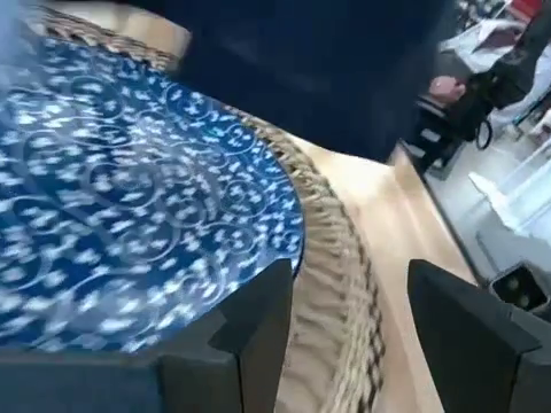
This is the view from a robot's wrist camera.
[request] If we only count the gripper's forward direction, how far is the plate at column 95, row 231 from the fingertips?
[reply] I'd say 59 millimetres.
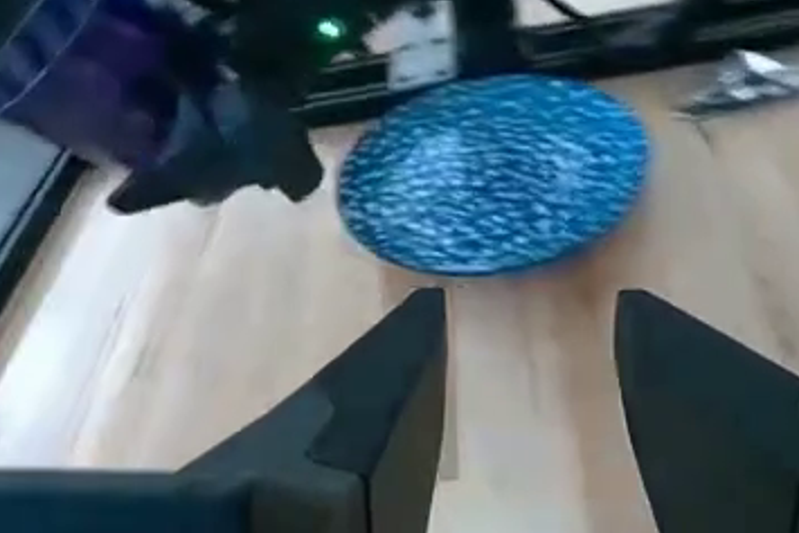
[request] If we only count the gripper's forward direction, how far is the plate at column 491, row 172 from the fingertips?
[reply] I'd say 391 millimetres.
